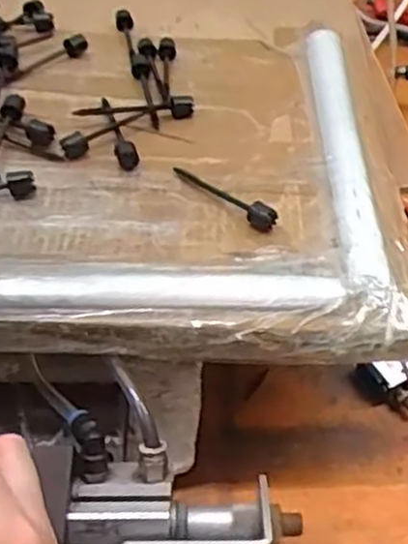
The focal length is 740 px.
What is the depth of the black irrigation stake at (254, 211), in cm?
48.8
